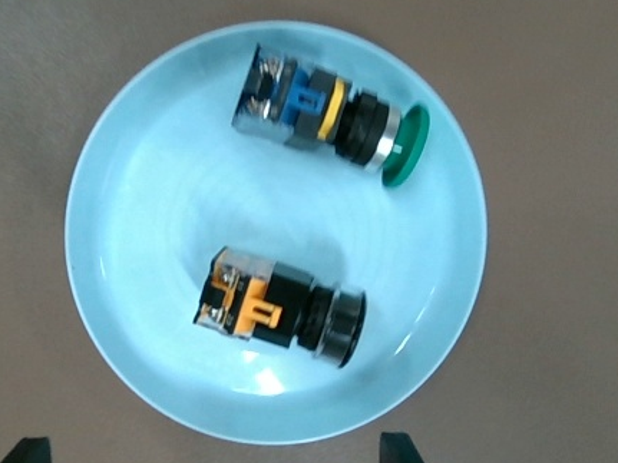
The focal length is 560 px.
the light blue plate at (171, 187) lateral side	left
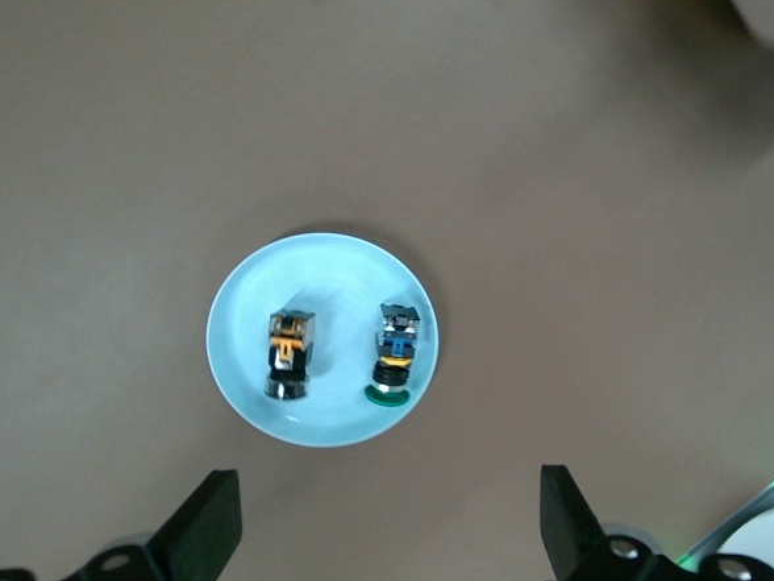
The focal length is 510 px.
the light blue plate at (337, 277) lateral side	left
